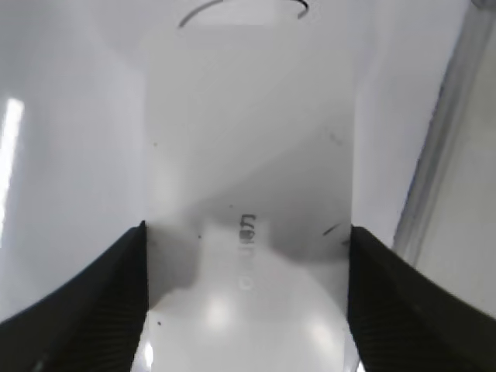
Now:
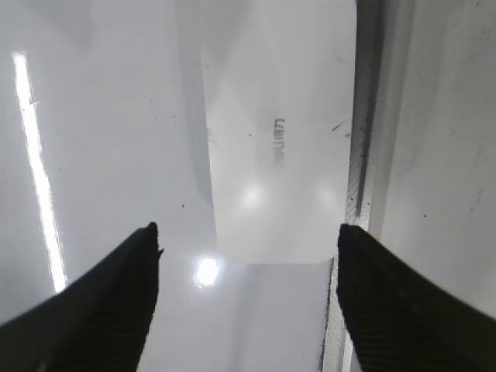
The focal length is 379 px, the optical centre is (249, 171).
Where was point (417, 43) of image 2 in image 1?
[472, 191]
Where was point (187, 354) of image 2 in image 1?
out of view
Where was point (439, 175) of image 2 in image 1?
[473, 278]
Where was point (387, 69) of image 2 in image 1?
[453, 201]
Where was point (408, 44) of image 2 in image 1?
[467, 190]
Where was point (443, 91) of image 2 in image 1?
[483, 222]
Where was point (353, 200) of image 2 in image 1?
hidden
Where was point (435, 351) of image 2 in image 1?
on the gripper
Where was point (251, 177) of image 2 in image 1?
hidden
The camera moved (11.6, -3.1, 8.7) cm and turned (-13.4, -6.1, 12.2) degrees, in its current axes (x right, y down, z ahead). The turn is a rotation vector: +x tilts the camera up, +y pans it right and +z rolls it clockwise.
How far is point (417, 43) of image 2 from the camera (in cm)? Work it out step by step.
Same point in image 1: (472, 191)
Lens distortion: small
Without the rotation = (472, 191) rotated by (13.4, 6.1, -12.2) degrees = (527, 42)
Disparity in x = 527 - 417 = 110 px
Pixels from centre = 527 - 249 = 278 px
Depth = (focal length * move right - pixels from centre * move ahead) / disparity = (379 * 11.6 - 278 * 8.7) / 110 = (4396.4 - 2418.6) / 110 = 1977.8 / 110 = 18.0 cm
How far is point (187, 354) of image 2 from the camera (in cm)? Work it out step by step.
Same point in image 1: out of view, so can't triangulate
Estimated depth: about 27.0 cm
